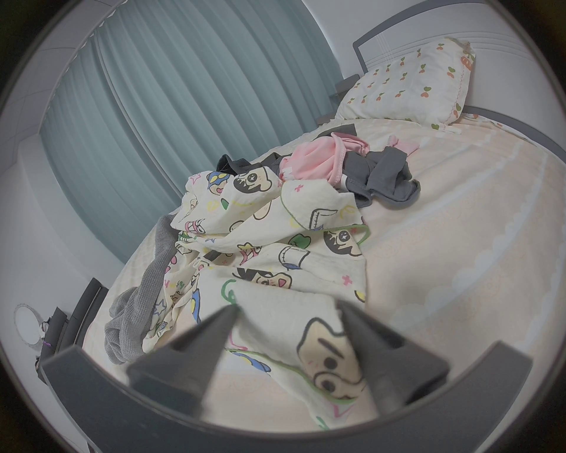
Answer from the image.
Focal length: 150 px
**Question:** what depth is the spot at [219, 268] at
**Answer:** 11.8 cm.

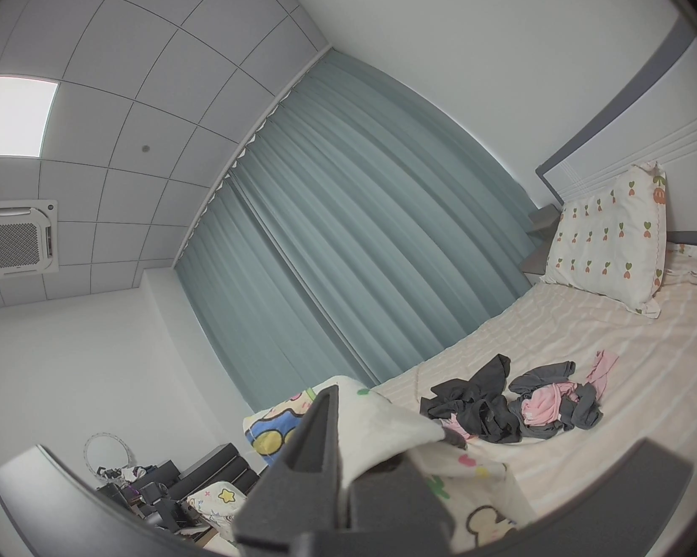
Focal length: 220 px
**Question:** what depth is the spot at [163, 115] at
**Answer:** 108.3 cm.

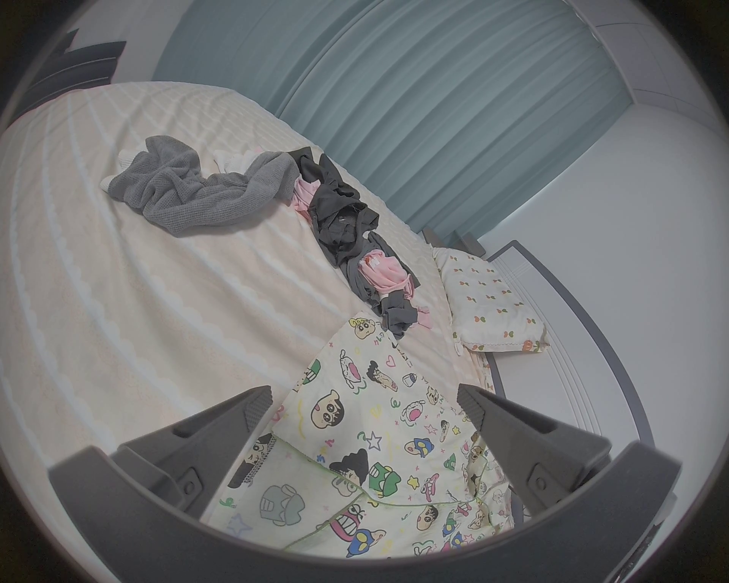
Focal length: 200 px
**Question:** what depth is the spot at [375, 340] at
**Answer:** 33.3 cm.

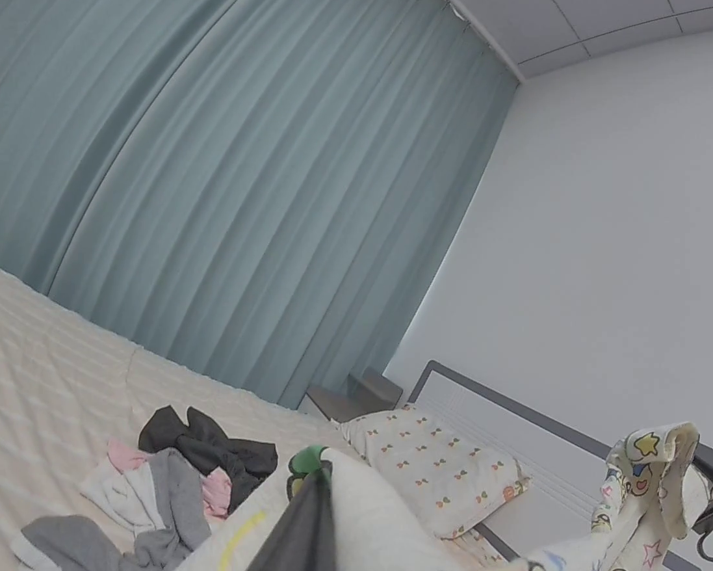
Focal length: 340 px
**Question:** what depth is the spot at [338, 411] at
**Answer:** 157.7 cm.

